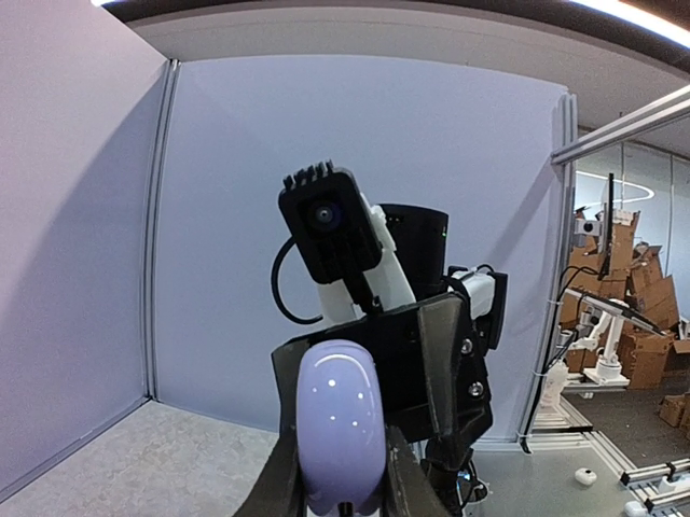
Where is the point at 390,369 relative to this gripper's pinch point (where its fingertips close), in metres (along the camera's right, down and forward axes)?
(0.023, 0.003, 0.076)

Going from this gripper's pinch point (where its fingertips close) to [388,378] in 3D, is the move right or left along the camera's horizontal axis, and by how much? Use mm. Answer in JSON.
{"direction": "right", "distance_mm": 22}

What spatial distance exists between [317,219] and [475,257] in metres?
0.711

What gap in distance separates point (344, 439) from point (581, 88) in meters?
2.978

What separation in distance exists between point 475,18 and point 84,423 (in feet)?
9.662

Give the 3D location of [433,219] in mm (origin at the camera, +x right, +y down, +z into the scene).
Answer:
(64, -24, 248)

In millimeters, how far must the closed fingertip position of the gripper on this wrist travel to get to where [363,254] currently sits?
91

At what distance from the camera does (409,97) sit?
795mm

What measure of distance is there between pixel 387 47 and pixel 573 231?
6.772 ft

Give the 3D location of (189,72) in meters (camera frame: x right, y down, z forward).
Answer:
(-0.416, -0.493, 0.860)

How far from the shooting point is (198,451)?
67.5 centimetres

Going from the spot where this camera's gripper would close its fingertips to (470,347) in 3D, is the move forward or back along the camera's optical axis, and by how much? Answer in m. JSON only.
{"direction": "forward", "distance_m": 0.064}

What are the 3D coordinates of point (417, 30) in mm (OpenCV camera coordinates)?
(533, -1565, 2217)

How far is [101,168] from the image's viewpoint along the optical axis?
677 mm

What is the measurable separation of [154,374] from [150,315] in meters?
0.178

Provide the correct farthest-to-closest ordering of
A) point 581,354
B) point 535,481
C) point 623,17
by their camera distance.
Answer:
point 623,17 → point 581,354 → point 535,481

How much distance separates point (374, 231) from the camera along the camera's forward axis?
0.171 m

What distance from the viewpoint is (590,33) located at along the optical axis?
6.118 feet

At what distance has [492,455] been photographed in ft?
2.451

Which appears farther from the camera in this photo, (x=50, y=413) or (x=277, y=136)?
(x=277, y=136)

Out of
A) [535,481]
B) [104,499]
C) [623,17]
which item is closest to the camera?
[104,499]

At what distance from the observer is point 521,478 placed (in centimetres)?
63.9

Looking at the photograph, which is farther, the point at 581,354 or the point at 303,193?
the point at 581,354

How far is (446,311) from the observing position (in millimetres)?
152

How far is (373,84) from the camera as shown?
0.804 m

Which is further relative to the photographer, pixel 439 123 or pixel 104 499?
pixel 439 123

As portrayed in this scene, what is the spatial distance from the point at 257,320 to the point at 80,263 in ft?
1.433
